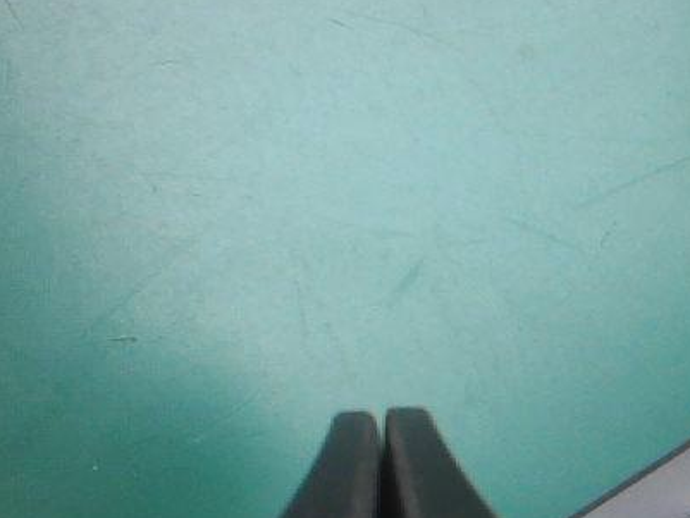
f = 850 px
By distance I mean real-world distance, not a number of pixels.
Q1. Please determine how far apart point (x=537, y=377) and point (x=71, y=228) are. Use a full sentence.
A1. The distance separating point (x=537, y=377) and point (x=71, y=228) is roughly 176 mm.

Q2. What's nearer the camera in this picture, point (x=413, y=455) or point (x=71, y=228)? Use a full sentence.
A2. In the comparison between point (x=413, y=455) and point (x=71, y=228), the closer to the camera is point (x=413, y=455).

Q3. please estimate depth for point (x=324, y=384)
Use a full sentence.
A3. The distance between the camera and point (x=324, y=384) comes out to 301 mm.

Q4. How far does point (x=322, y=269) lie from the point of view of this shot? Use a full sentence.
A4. The camera sees point (x=322, y=269) at a depth of 307 mm.

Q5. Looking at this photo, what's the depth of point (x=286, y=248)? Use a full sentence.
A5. As far as I can tell, point (x=286, y=248) is 305 mm from the camera.

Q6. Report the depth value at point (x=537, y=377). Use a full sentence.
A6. Measured from the camera, point (x=537, y=377) is 318 mm away.

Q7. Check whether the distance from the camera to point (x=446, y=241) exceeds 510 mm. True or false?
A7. False.

